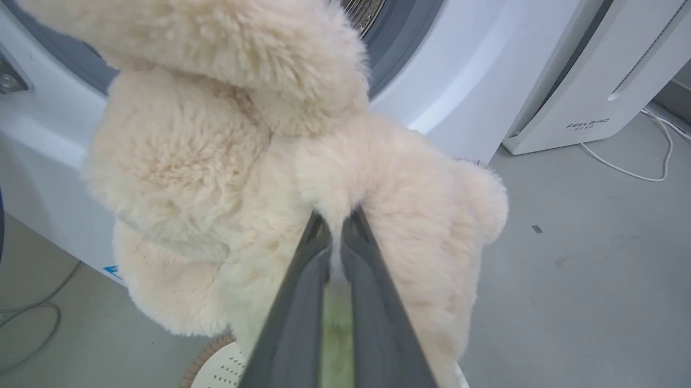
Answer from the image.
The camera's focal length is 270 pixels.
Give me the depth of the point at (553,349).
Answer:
426 mm
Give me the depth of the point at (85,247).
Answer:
350 mm
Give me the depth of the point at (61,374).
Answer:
398 mm
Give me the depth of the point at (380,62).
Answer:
265 mm
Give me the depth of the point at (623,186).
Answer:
664 mm
